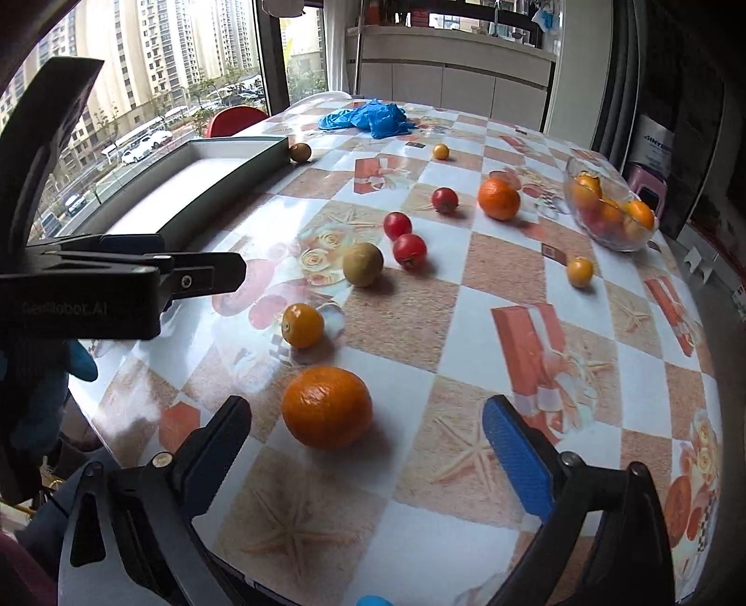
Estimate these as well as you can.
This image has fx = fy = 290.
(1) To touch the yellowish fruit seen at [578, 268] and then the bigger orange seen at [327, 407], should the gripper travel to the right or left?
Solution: left
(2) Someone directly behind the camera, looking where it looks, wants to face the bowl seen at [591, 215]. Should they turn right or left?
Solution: right
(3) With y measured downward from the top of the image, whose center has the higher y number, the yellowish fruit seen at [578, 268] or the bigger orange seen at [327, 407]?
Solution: the bigger orange
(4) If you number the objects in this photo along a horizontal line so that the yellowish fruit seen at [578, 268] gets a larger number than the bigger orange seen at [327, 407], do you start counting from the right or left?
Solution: left
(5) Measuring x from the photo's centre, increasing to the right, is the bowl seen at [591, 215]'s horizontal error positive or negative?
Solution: positive
